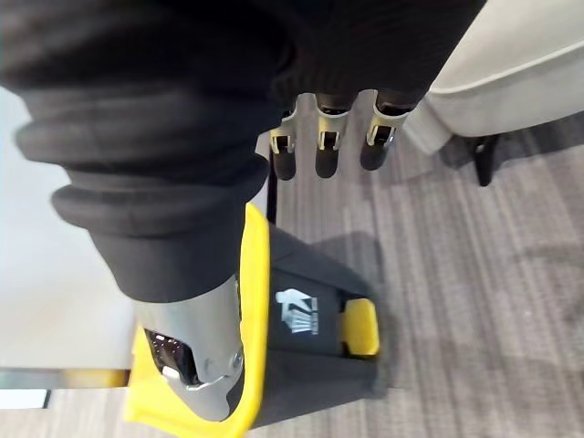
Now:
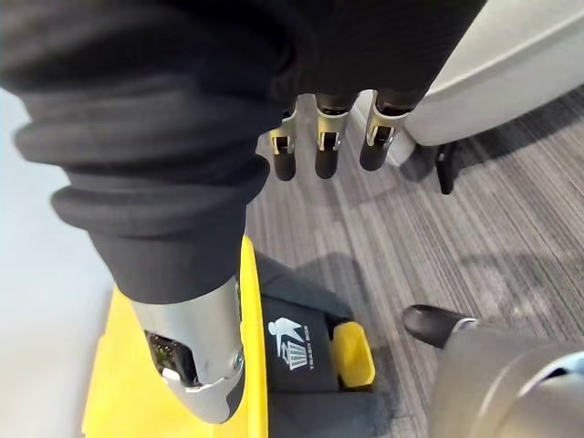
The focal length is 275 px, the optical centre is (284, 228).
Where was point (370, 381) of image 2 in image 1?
[373, 353]
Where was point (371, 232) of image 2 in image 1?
[398, 216]
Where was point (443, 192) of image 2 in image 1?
[480, 183]
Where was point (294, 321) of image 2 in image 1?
[303, 293]
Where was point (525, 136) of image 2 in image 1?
[583, 131]
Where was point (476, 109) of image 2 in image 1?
[512, 110]
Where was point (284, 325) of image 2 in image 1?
[292, 295]
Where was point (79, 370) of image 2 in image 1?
[130, 305]
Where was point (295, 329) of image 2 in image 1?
[303, 300]
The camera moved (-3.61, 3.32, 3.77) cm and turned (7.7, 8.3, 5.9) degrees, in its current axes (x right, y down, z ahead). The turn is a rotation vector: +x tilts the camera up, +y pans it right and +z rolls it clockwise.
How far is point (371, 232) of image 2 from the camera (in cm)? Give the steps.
Match in image 1: (398, 216)
Lens distortion: small
Without the rotation = (398, 216) rotated by (-7.7, -8.3, -5.9) degrees = (354, 244)
Disparity in x = 354 - 371 = -17 px
Pixels from centre = 354 - 284 = 70 px
Depth = (focal length · move right - pixels from centre · move ahead) / disparity = (275 · (-3.61) - 70 · 3.77) / (-17) = (-992.75 - 263.9) / (-17) = -1256.65 / (-17) = 73.9 cm
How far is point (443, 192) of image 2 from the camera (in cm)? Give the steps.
Match in image 1: (480, 183)
Lens distortion: small
Without the rotation = (480, 183) rotated by (-7.7, -8.3, -5.9) degrees = (420, 207)
Disparity in x = 420 - 443 = -23 px
Pixels from centre = 420 - 284 = 136 px
Depth = (focal length · move right - pixels from centre · move ahead) / disparity = (275 · (-3.61) - 136 · 3.77) / (-23) = (-992.75 - 512.72) / (-23) = -1505.47 / (-23) = 65.5 cm
